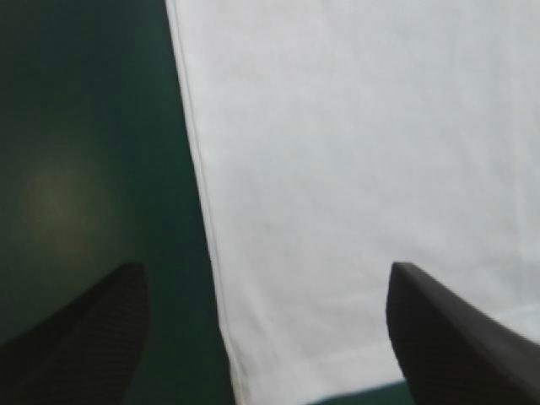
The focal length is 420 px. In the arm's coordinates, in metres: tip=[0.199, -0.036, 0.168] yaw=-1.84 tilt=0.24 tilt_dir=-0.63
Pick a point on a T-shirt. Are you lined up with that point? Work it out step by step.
T-shirt: at (364, 152)
Spot straight below the gripper: (254, 222)
Offset right in the picture ≈ 0.058 m
Offset up in the picture ≈ 0.031 m
Picture right, in the arm's axes = (cos(yaw), sin(yaw)) = (cos(-1.84), sin(-1.84)) = (-0.266, -0.964)
Picture up, in the arm's axes = (-sin(yaw), cos(yaw)) = (0.964, -0.266)
Move = offset right × picture right + offset up × picture up = 0.058 × (-0.266, -0.964) + 0.031 × (0.964, -0.266) = (0.014, -0.064) m
Target = tip + move = (0.199, -0.036) + (0.014, -0.064) = (0.213, -0.100) m
Length of the move = √(0.014² + (-0.064)²) = 0.066 m
Lined up (within 0.02 m)? 0.066 ≥ 0.02, so no
